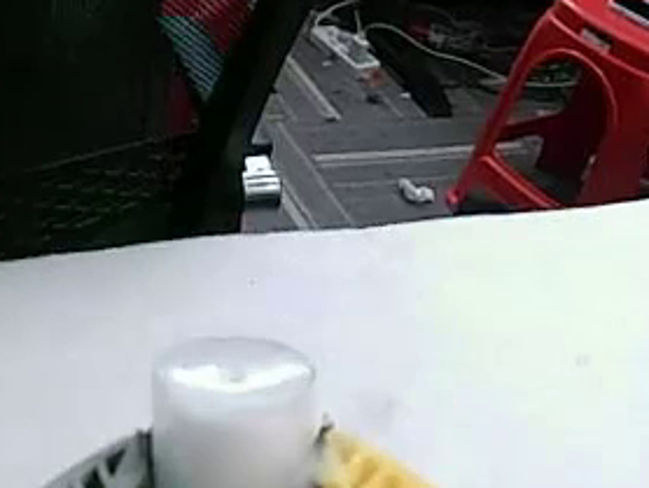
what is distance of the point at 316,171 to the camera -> 183.0 cm
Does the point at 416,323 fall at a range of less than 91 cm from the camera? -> yes
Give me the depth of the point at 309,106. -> 200.1 cm
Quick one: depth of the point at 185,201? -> 72.2 cm
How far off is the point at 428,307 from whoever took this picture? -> 48.0 cm
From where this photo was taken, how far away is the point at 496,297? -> 49.8 cm
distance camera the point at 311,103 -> 200.8 cm
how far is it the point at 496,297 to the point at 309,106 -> 153.4 cm
